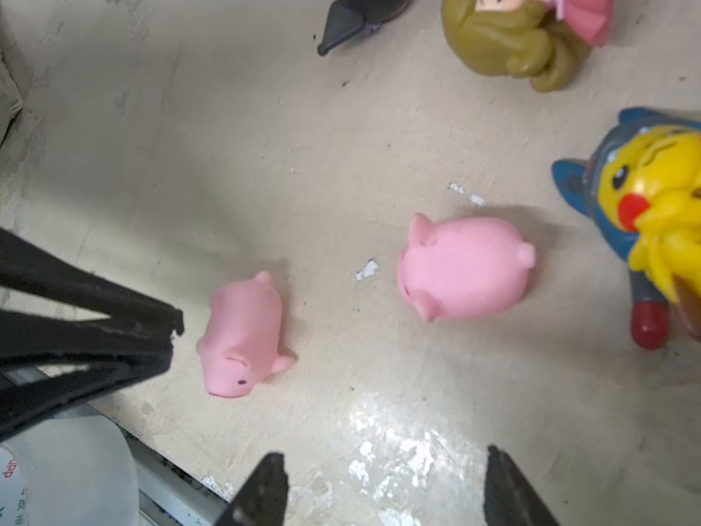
Query: Estimate the actual length of the pink pig at x=465, y=267. Reply in plain English.
Result: At its longest, the pink pig at x=465, y=267 measures roughly 4.1 cm.
Query: I'd like the distance from the camera to the doll at x=524, y=12. Reply in plain English.
Result: The doll at x=524, y=12 has a depth from the camera of 12.7 cm.
